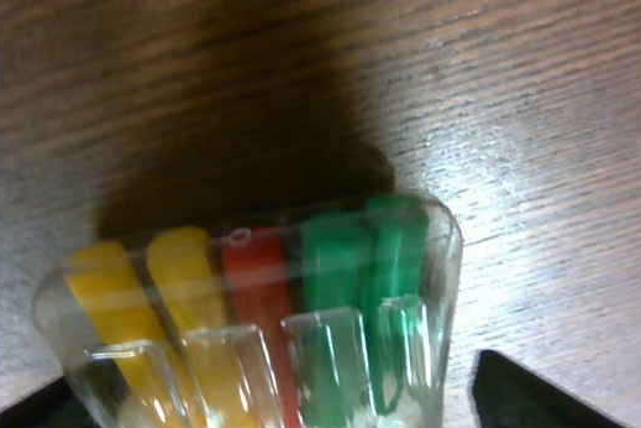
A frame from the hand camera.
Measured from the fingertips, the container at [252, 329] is 3.5 cm away.
